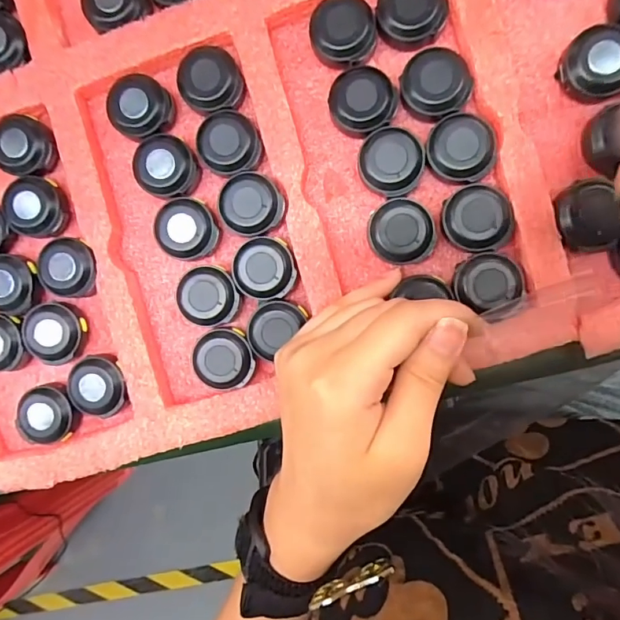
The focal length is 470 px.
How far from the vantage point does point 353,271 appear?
22.1cm

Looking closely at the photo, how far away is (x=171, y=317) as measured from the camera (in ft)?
0.77

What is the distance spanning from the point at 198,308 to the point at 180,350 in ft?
0.10

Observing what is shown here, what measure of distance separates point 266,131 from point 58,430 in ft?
0.58

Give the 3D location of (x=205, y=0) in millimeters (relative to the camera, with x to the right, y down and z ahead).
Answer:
(-48, -142, 214)

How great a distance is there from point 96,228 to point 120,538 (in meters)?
1.27

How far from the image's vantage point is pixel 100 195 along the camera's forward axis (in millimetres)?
227

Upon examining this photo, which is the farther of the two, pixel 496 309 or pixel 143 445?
pixel 143 445

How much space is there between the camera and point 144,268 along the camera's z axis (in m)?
0.23

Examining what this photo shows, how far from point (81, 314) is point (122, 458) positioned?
0.247 feet

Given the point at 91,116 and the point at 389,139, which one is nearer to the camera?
the point at 389,139

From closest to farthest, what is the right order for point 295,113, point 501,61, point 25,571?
point 501,61
point 295,113
point 25,571

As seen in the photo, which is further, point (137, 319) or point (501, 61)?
point (137, 319)

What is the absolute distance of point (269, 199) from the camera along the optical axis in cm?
21.3

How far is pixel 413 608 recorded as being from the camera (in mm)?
158

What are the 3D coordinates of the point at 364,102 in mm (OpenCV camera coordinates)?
(24, -92, 206)

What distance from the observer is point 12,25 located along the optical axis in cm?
22.6

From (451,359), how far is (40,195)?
0.676ft

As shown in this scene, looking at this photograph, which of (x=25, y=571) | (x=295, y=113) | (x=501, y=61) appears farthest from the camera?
(x=25, y=571)

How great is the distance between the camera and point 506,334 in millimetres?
205

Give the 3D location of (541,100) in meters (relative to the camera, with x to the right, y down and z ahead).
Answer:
(0.103, -0.093, 0.208)

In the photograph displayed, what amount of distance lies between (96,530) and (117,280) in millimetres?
1227

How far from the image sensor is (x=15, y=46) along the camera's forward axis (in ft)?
0.74
